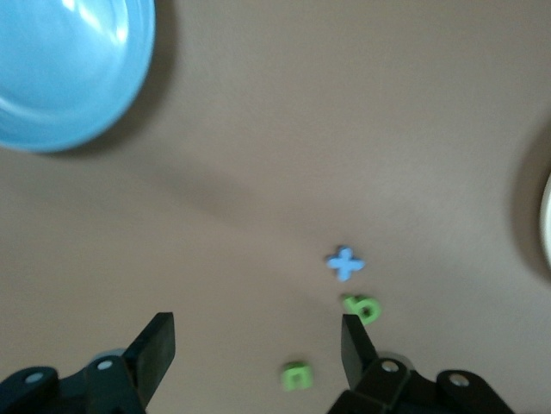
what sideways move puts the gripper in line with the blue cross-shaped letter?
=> Just about 65 mm right.
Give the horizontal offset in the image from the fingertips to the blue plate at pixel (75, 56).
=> Close to 149 mm left.
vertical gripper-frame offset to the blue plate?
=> Around 174 mm up, I think.
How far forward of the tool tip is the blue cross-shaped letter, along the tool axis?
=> 129 mm along the approach axis.
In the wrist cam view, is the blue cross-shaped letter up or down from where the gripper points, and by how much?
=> The blue cross-shaped letter is 6 mm up.
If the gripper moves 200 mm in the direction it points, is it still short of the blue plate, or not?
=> Nope.
